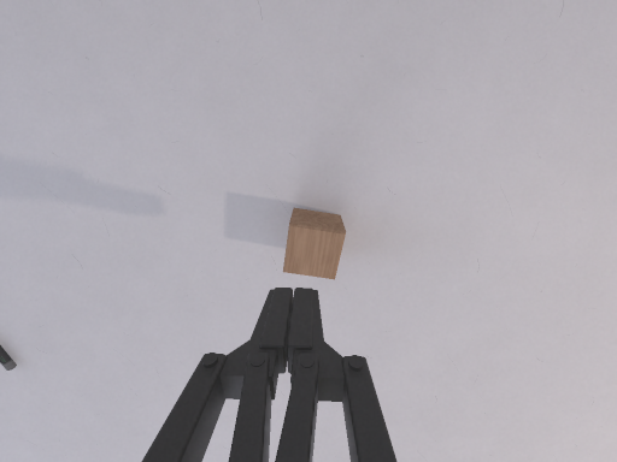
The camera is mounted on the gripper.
Question: Which is further off, the cube located at (313, 243) or the surface at (470, 436)?
Answer: I'd go with the surface at (470, 436).

Question: Which of the two, the surface at (504, 267) or the surface at (434, 71), is further from the camera?
Answer: The surface at (504, 267) is the farther one.

Question: i need the depth for the surface at (552, 318)
Answer: It's about 20.9 cm away.

Question: Give me the range from the camera to the surface at (83, 49).
Answer: Estimated at 14.0 cm.

Question: Between the surface at (64, 193) and the surface at (101, 444), what's closest to the camera?
Answer: Should be the surface at (64, 193).

Question: How far apart, point to point, are the cube located at (313, 243) and the surface at (101, 444)?
Answer: They're about 40.6 cm apart.

